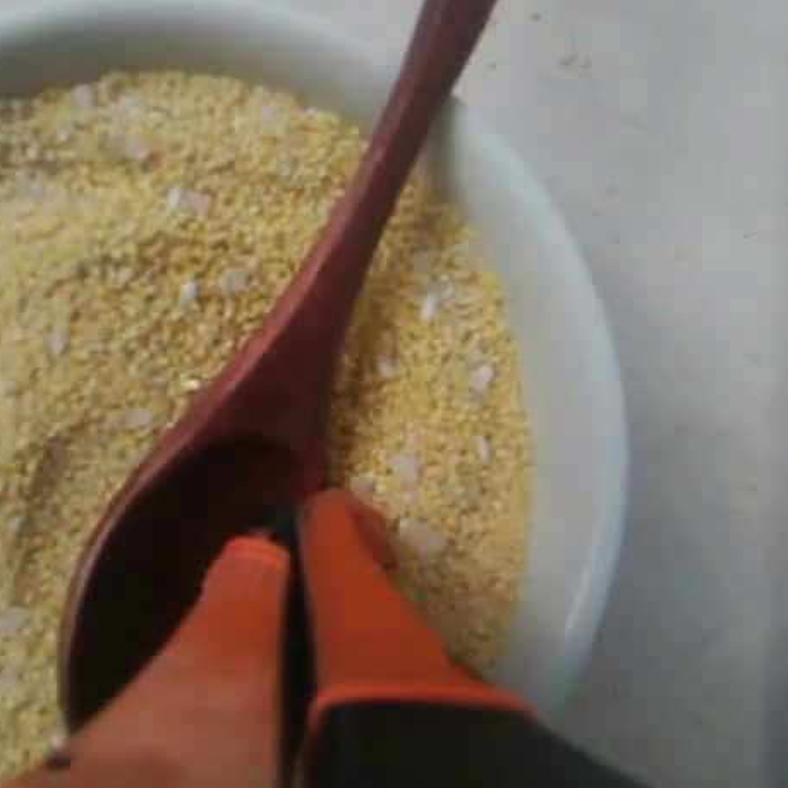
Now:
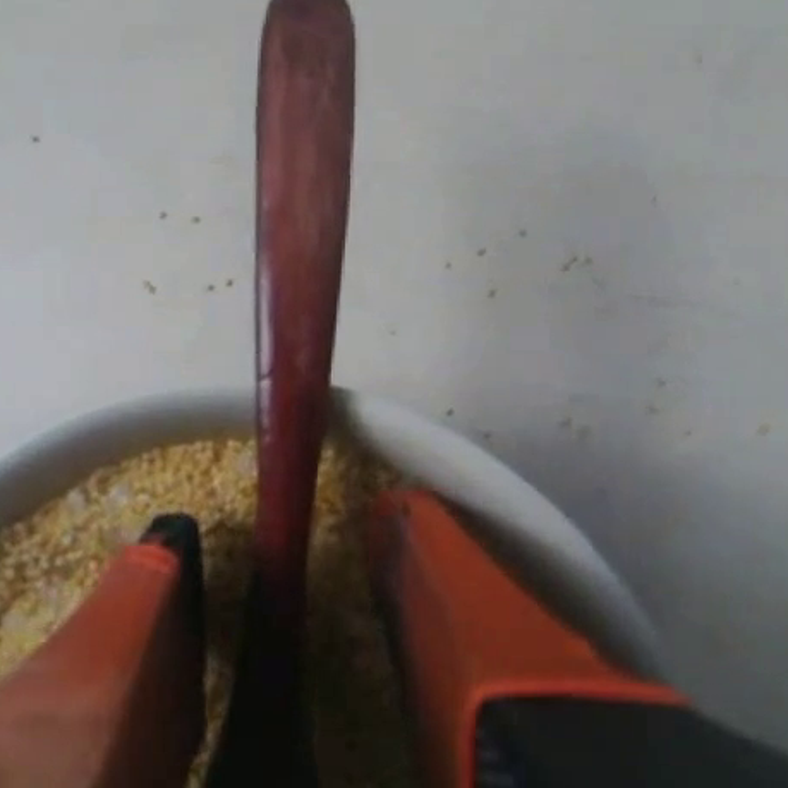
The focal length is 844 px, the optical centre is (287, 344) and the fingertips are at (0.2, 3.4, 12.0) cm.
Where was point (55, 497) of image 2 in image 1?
[60, 86]
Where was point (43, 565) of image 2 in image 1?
[31, 155]
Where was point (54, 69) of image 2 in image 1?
out of view
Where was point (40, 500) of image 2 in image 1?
[41, 83]
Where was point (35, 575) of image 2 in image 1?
[18, 163]
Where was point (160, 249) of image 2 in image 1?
out of view
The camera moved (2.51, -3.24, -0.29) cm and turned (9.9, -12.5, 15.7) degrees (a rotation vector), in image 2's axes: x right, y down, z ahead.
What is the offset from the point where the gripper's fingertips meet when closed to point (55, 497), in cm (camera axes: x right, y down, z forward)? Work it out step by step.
In image 1: (60, 86)
Lens distortion: small
Without the rotation = (60, 86) rotated by (-9.9, 12.5, -15.7) degrees = (214, 286)
Parallax in y = 286 - 497 = -211 px
Pixels from centre = 286 - 344 = -58 px
Depth = (focal length * move down - pixels from centre * move ahead) / parallax = (844 * (-3.24) - (-58) * (-0.29)) / (-211) = (-2734.56 - 16.82) / (-211) = -2751.38 / (-211) = 13.0 cm
Right of the camera = (x - centre x) * depth / focal length = (55 - 287) * 13.0 / 844 = -3.6 cm
Down from the camera = (y - centre y) * depth / focal length = (497 - 344) * 13.0 / 844 = 2.4 cm
Offset = (right, down, depth) - fingertips = (-3.6, 2.4, 13.0) - (0.2, 3.4, 12.0) = (-3.8, -1.0, 1.0) cm
Would closing now pinch that exact spot? maybe
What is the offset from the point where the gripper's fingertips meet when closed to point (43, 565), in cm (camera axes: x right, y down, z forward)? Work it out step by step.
In image 1: (31, 155)
Lens distortion: small
Without the rotation = (31, 155) rotated by (-9.9, 12.5, -15.7) degrees = (204, 355)
Parallax in y = 355 - 565 = -210 px
Pixels from centre = 355 - 344 = 11 px
Depth = (focal length * move down - pixels from centre * move ahead) / parallax = (844 * (-3.24) - 11 * (-0.29)) / (-210) = (-2734.56 - (-3.19)) / (-210) = -2731.37 / (-210) = 13.0 cm
Right of the camera = (x - centre x) * depth / focal length = (43 - 287) * 13.0 / 844 = -3.8 cm
Down from the camera = (y - centre y) * depth / focal length = (565 - 344) * 13.0 / 844 = 3.4 cm
Offset = (right, down, depth) - fingertips = (-3.8, 3.4, 13.0) - (0.2, 3.4, 12.0) = (-4.0, 0.0, 1.0) cm
Would closing now pinch that exact spot? maybe
